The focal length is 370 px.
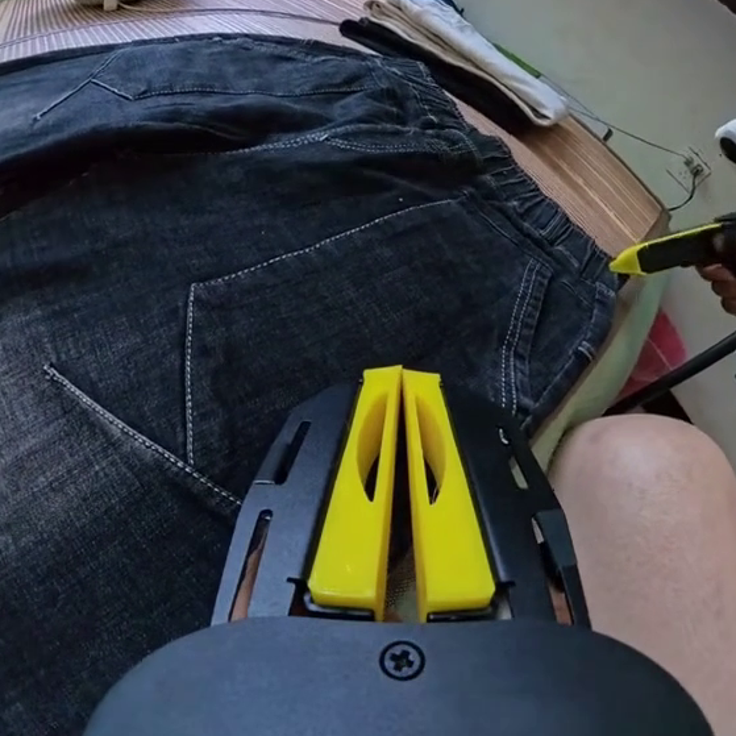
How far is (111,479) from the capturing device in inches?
5.61

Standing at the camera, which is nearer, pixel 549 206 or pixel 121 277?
pixel 121 277

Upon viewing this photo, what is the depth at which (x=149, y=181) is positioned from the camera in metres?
0.217

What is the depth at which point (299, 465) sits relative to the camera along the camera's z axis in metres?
0.087

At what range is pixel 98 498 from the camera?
136mm

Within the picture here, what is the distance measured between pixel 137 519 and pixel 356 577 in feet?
0.419

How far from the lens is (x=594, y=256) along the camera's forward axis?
1.195 ft

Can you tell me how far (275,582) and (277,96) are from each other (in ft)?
1.286

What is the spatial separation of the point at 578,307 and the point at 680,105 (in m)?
1.268

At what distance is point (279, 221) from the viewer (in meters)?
0.240

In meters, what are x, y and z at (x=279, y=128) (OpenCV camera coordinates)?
(-0.078, -0.205, 0.278)

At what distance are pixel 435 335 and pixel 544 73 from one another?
1.506 m

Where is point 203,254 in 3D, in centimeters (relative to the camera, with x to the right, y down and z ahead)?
(-10.1, -6.9, 21.1)

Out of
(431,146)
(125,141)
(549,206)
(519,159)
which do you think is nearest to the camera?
(125,141)

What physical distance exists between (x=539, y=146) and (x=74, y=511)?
78.5 cm

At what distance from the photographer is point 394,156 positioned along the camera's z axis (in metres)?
0.296

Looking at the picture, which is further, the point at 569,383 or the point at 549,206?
the point at 549,206

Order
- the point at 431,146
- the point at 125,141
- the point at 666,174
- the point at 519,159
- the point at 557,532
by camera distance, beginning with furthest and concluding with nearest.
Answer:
the point at 666,174 → the point at 519,159 → the point at 431,146 → the point at 125,141 → the point at 557,532

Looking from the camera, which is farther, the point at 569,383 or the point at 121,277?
the point at 569,383

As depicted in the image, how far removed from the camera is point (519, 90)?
49.5 centimetres

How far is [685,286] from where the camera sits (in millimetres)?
1058

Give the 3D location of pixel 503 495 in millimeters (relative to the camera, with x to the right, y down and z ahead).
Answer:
(30, 29, 78)

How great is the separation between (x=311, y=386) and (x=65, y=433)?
0.130 m
